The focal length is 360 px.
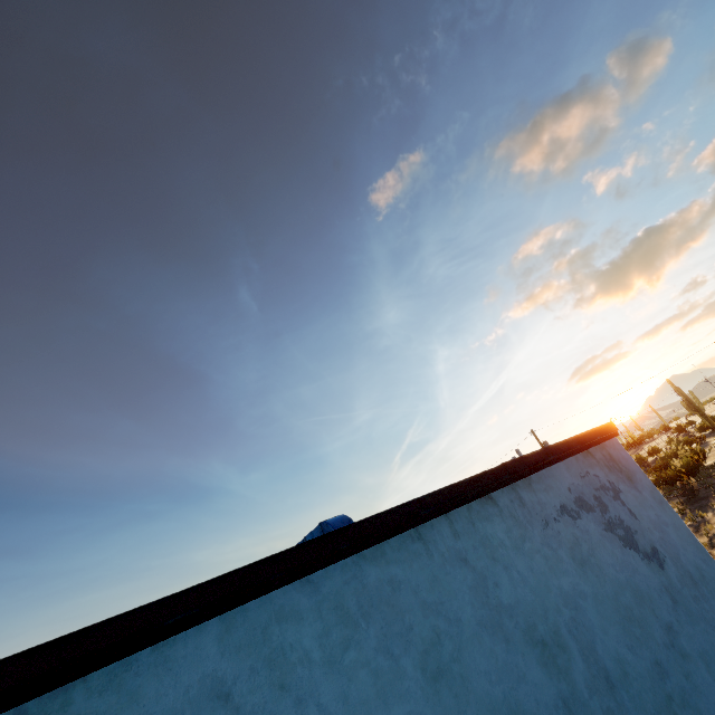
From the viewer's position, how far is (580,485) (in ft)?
17.4

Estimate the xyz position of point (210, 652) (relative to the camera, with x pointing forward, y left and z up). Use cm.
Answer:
(267, 110, -221)

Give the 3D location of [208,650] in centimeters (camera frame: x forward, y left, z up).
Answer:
(267, 111, -219)

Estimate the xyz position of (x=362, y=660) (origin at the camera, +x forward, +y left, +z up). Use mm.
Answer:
(2994, -42, -2540)

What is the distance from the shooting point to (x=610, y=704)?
3551mm

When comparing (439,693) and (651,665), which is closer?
(439,693)

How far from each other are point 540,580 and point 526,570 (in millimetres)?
183

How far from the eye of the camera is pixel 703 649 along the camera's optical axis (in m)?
4.37

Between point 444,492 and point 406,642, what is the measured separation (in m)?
1.52

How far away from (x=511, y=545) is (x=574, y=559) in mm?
969

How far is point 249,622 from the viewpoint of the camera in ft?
9.39

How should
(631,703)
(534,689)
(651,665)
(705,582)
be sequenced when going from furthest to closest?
1. (705,582)
2. (651,665)
3. (631,703)
4. (534,689)

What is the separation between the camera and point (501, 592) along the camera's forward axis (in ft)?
12.5

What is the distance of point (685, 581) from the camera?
4.94 m

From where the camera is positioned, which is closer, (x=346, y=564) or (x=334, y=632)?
(x=334, y=632)

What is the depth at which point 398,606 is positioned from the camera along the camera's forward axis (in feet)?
11.0

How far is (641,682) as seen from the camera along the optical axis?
3816 millimetres

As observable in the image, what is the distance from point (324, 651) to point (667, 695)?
390 cm

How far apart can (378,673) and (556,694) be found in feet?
6.16

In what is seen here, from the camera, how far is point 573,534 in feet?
15.4

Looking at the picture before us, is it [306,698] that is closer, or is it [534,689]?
[306,698]

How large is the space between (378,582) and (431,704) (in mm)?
963

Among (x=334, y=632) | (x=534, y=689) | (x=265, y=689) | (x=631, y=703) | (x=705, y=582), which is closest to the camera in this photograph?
(x=265, y=689)
